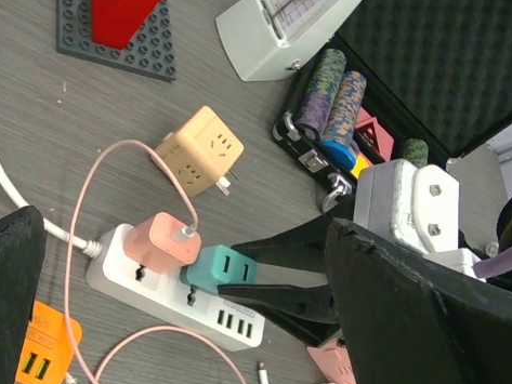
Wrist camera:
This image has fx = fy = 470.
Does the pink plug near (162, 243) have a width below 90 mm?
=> yes
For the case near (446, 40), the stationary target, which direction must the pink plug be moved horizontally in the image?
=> right
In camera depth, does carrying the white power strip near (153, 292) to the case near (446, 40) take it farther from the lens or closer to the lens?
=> farther
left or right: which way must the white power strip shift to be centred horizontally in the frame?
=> right
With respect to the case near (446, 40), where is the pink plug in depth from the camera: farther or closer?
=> closer
